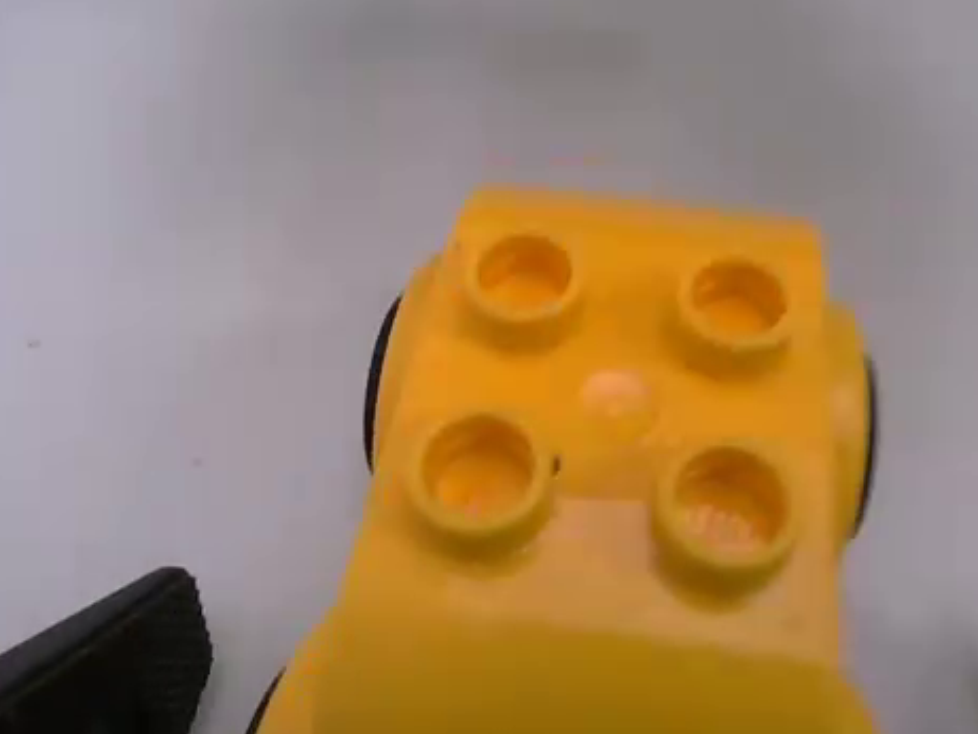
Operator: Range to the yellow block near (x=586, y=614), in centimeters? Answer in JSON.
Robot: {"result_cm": 6.5}
